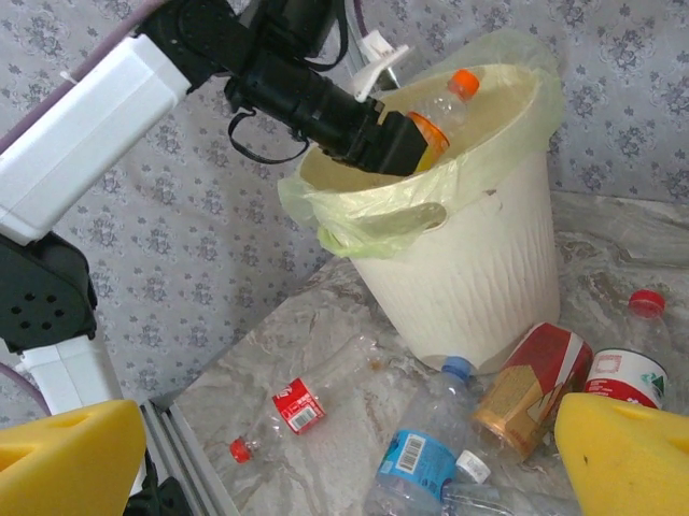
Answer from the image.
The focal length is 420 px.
1. Identify whichever of the orange-labelled bottle at (445, 108) and the point at (4, 220) lies farther from the camera.
I think the orange-labelled bottle at (445, 108).
2. Out of the point at (500, 120) and the point at (154, 37), which is closer in?
Going with the point at (154, 37).
3. Which is closer to where the photo was taken from, the point at (271, 390) or the point at (531, 268)?
The point at (531, 268).
4. What's the camera depth reading for the point at (360, 421)? (Unit: millimetres)
545mm.
5. How far away from the viewer does the point at (664, 57) sit? (Unit: millimetres)
The camera is 501mm from the point at (664, 57).
6. Can you estimate how far the point at (664, 57) is from the orange-labelled bottle at (445, 108)? (Unit: millimetres)
approx 297mm
